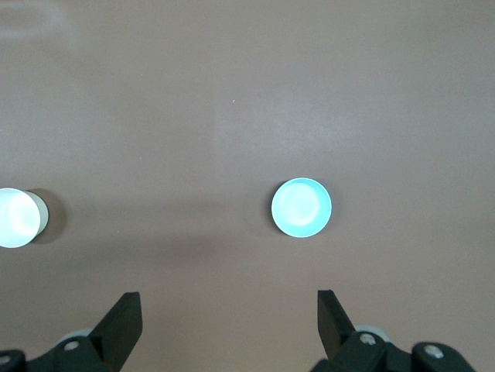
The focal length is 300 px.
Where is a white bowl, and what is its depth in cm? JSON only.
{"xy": [17, 218], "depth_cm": 60.3}
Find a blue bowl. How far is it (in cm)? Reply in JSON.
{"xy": [301, 208], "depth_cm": 63.6}
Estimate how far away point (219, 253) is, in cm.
65.2
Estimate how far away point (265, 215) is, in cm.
64.4
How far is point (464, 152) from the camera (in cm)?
63.0
